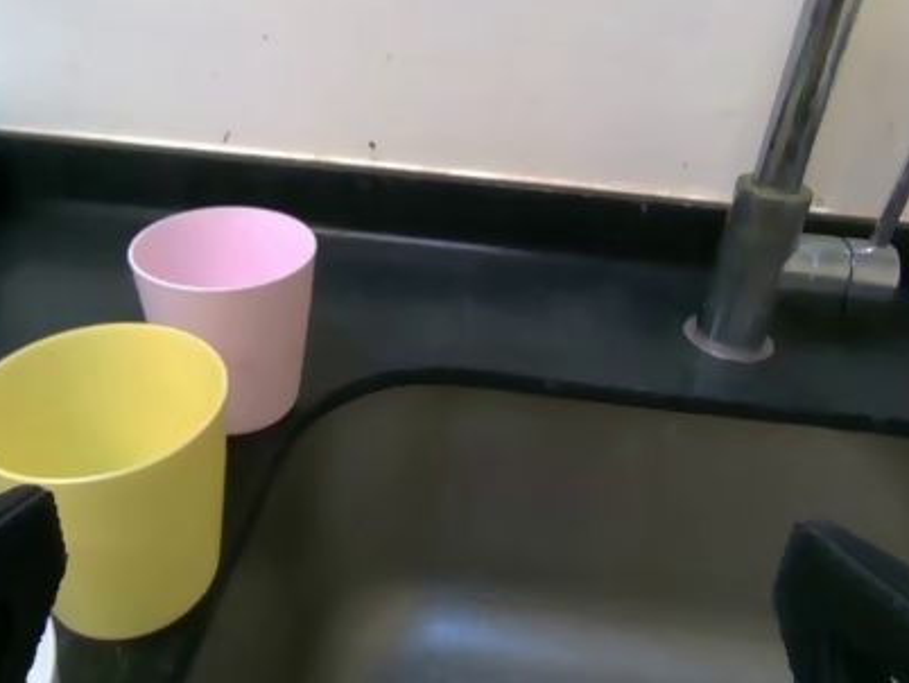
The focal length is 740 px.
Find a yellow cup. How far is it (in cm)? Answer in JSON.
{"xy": [93, 421], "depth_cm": 26.7}
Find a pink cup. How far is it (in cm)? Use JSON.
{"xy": [220, 261], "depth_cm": 34.4}
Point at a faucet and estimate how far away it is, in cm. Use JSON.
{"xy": [772, 261], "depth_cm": 38.2}
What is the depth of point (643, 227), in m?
0.49
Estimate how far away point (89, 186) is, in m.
0.53
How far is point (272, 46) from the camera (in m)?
0.49
